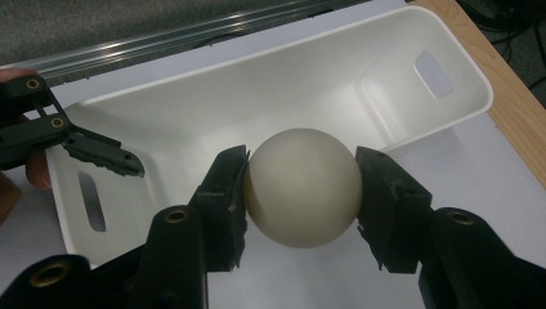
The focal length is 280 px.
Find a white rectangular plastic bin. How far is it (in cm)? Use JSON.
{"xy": [377, 81], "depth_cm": 28.7}
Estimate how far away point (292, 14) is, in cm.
121.5
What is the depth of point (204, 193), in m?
0.074
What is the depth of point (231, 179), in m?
0.081
